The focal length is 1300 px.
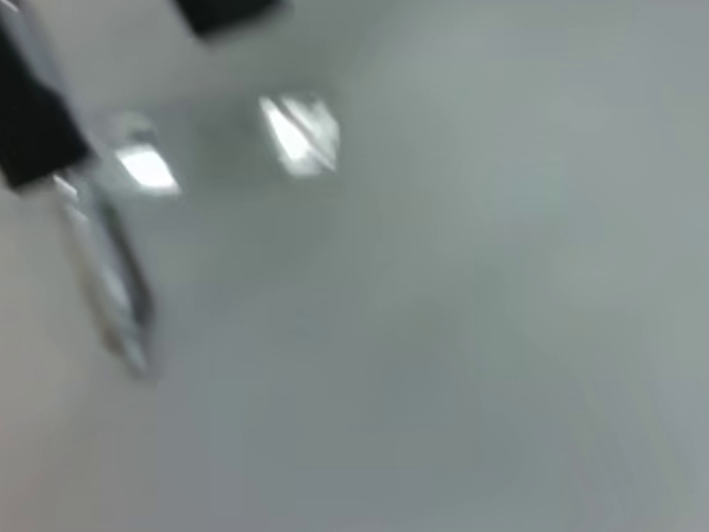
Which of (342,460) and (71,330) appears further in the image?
(71,330)

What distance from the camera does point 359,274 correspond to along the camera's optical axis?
32.8 cm

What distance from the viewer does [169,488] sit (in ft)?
1.079

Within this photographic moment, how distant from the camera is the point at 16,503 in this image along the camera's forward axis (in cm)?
34.4

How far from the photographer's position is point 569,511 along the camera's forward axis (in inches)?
11.53

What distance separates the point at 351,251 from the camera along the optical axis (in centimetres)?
33.1

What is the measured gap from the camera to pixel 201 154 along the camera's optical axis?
0.355 m

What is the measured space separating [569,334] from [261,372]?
0.078 m

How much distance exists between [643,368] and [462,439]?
4.4 centimetres

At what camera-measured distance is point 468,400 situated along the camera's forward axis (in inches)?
12.14

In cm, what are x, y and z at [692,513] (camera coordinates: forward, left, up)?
(28.4, -7.1, -5.2)

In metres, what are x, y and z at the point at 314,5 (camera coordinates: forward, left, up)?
(0.359, 0.011, 0.073)

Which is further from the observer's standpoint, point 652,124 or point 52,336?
point 52,336

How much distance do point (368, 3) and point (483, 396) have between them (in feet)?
0.377

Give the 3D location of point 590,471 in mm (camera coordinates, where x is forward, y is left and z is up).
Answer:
(294, -52, -45)

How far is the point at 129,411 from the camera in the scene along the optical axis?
340mm

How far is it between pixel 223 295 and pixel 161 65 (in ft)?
0.247

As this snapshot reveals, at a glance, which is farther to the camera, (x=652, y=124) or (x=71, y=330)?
(x=71, y=330)

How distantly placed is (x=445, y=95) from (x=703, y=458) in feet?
0.363

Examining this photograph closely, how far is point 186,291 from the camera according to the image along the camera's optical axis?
13.55 inches

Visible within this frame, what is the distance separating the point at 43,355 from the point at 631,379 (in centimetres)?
15.8
